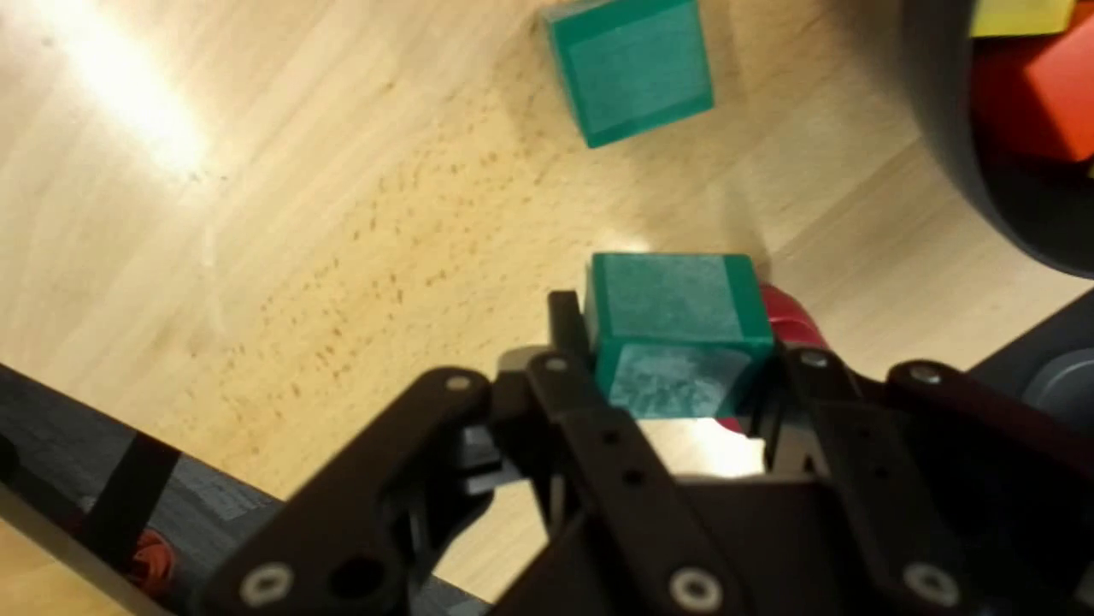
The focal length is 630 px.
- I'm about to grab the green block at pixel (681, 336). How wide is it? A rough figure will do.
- The width of the green block at pixel (681, 336) is 38 mm.
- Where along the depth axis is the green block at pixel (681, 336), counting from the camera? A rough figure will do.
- From where the picture was taken, the green block at pixel (681, 336) is about 131 mm away.
